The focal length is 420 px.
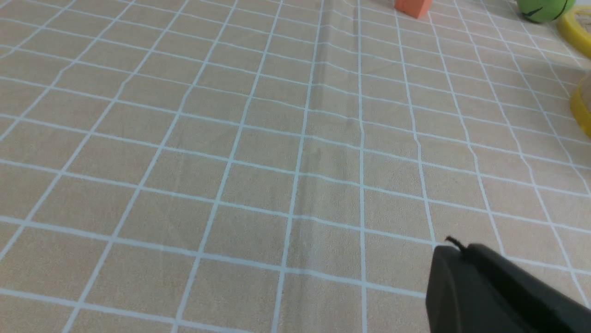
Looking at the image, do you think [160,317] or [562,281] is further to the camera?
[562,281]

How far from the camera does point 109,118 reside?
29.7 cm

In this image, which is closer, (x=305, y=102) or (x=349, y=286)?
(x=349, y=286)

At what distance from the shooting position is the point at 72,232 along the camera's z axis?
228mm

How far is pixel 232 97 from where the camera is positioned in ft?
1.123

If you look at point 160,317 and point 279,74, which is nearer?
point 160,317

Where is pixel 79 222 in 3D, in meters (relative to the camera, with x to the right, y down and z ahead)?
(-0.122, 0.028, 0.234)

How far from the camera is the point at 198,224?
9.75 inches

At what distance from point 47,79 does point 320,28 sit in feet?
0.894

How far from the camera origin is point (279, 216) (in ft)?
0.863

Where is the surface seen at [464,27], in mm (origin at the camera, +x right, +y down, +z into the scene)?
(213, -184, 537)

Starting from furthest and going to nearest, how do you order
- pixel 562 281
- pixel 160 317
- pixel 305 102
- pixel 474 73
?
pixel 474 73 → pixel 305 102 → pixel 562 281 → pixel 160 317

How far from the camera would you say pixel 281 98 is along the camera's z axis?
354 mm

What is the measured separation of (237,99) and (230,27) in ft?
0.405

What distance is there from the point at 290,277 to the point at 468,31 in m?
0.440

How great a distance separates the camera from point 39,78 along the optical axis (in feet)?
1.030

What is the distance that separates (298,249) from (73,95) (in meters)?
0.203

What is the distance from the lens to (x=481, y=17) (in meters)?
0.575

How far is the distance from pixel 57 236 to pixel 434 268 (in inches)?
7.90

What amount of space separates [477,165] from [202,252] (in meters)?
0.230

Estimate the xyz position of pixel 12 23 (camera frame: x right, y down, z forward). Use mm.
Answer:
(-246, -128, 360)

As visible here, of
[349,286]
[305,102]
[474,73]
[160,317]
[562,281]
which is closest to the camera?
[160,317]

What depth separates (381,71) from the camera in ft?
1.374
